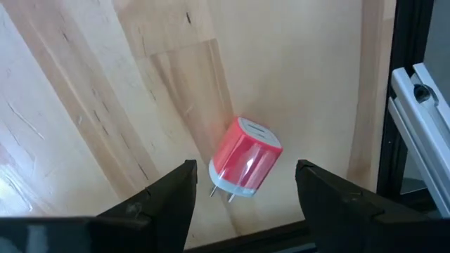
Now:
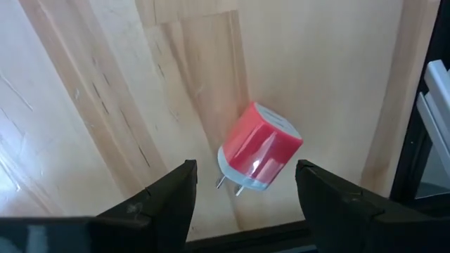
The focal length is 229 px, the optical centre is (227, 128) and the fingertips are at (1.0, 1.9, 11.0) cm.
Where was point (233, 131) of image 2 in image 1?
[220, 144]
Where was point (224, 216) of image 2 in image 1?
[221, 222]
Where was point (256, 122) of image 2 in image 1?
[239, 135]
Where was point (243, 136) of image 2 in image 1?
[229, 149]
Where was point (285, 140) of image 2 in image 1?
[266, 149]
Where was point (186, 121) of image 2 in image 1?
[179, 138]
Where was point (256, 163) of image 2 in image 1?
[242, 172]
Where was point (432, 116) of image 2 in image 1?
[402, 119]
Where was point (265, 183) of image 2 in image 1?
[252, 190]
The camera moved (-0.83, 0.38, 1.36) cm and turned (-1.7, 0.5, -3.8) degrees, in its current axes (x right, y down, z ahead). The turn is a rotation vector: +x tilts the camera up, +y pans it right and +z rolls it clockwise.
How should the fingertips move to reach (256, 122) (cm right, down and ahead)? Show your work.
Same point in image 1: (239, 135)
Lens distortion: small
With the camera's turn undone = (239, 135) rotated by (1.7, -0.5, 3.8) degrees = (237, 129)
Shift in x = 237 - 256 = -19 px
Pixels from centre = 237 - 227 = 10 px
Depth = (focal length × move right - pixels from centre × move ahead) / shift = (229 × (-0.83) - 10 × 1.36) / (-19) = (-190.07 - 13.6) / (-19) = -203.67 / (-19) = 10.7 cm
Right of the camera = (x - centre x) × depth / focal length = (256 - 227) × 10.7 / 229 = 1.4 cm
Down from the camera = (y - centre y) × depth / focal length = (122 - 128) × 10.7 / 229 = -0.3 cm
Offset = (right, down, depth) - fingertips = (1.4, -0.3, 10.7) - (1.0, 1.9, 11.0) = (0.4, -2.2, -0.3) cm
Is that point where the fingertips would close? no
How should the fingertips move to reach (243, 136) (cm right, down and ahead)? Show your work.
Same point in image 1: (229, 149)
Lens distortion: small
With the camera's turn undone = (229, 149) rotated by (1.7, -0.5, 3.8) degrees = (226, 142)
Shift in x = 226 - 243 = -17 px
Pixels from centre = 226 - 227 = -1 px
Depth = (focal length × move right - pixels from centre × move ahead) / shift = (229 × (-0.83) - (-1) × 1.36) / (-17) = (-190.07 - (-1.36)) / (-17) = -188.71 / (-17) = 11.1 cm
Right of the camera = (x - centre x) × depth / focal length = (243 - 227) × 11.1 / 229 = 0.8 cm
Down from the camera = (y - centre y) × depth / focal length = (136 - 128) × 11.1 / 229 = 0.4 cm
Offset = (right, down, depth) - fingertips = (0.8, 0.4, 11.1) - (1.0, 1.9, 11.0) = (-0.2, -1.5, 0.1) cm
Is that point where the fingertips would close? maybe
